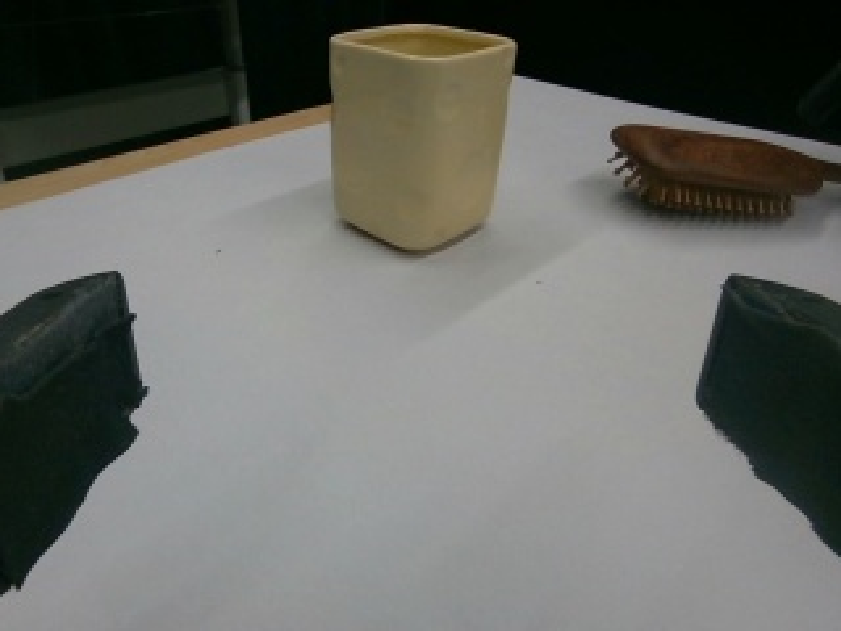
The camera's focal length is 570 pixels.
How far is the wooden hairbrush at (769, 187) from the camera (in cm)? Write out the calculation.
Physical span ~ 4.7 cm
Edges: (766, 215), (775, 145)
Span in pixels = sqrt((775 - 766)**2 + (215 - 145)**2) = 71 px
Distance = focal length * physical span / span in pixels = 570 * 4.7 / 71 = 37.7 cm
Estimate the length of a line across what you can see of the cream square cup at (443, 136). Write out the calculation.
Physical span ~ 9.7 cm
Edges: (332, 136), (503, 136)
Span in pixels = 503 - 332 = 171 px
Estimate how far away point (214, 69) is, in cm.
177.8
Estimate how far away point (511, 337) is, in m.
0.278
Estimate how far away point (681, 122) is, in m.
0.558
